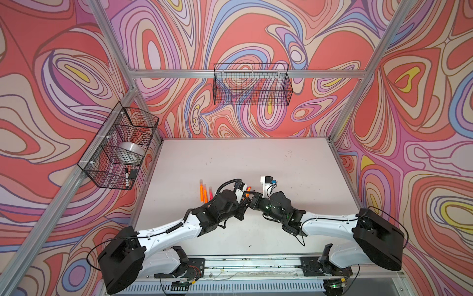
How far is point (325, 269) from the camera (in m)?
0.66
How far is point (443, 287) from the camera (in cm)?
59.7
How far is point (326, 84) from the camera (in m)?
1.00
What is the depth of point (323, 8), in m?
0.76
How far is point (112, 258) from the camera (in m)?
0.43
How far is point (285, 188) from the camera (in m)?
1.00
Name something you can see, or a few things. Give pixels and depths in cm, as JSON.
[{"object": "white tape roll", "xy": [132, 149], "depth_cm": 74.3}, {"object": "aluminium front rail", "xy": [267, 267], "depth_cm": 75.9}]
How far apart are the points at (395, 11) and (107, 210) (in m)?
1.47
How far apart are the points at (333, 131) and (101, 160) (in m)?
1.31
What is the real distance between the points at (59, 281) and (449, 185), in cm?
125.6
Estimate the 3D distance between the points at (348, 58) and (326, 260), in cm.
93.1
